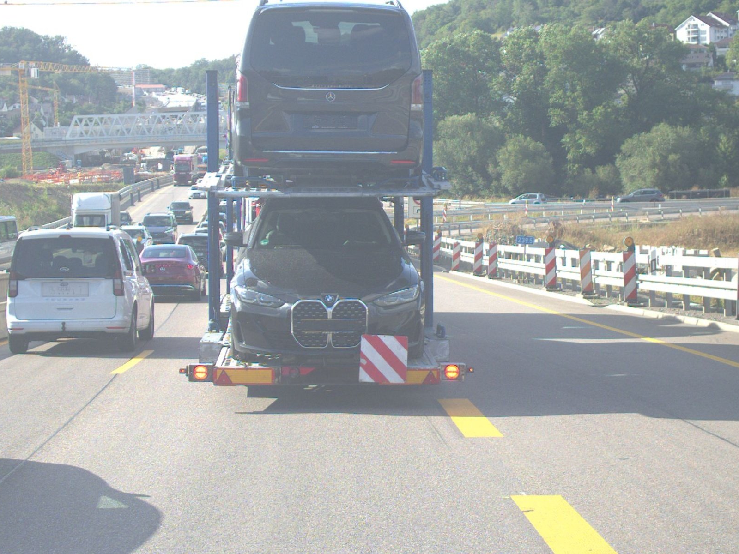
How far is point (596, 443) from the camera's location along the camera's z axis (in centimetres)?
1202

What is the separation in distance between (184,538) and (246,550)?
440mm

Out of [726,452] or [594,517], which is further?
[726,452]

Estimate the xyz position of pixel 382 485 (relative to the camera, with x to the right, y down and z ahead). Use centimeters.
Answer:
(9, 134, 1020)

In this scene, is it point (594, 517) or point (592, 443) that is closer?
point (594, 517)

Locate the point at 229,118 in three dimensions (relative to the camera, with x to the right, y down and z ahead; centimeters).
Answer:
(-156, -176, 1762)

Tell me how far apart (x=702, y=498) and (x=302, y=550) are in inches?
109

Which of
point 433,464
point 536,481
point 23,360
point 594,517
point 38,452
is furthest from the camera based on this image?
point 23,360

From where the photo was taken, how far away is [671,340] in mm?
23714

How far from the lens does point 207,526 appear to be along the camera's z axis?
341 inches

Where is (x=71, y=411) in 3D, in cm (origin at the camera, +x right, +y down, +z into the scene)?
(-282, 127, 1492)

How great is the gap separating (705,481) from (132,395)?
766 cm

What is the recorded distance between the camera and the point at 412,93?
1478cm

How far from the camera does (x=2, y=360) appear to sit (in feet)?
71.0

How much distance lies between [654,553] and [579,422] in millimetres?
5578

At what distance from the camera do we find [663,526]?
8.54 metres

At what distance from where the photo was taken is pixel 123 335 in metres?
22.3

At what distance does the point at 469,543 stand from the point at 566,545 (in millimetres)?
529

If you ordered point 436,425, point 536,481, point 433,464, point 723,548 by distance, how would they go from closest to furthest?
point 723,548 < point 536,481 < point 433,464 < point 436,425

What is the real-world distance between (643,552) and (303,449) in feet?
14.3

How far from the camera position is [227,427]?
1382cm

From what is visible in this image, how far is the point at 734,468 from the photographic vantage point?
10761mm

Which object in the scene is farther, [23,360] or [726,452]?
[23,360]
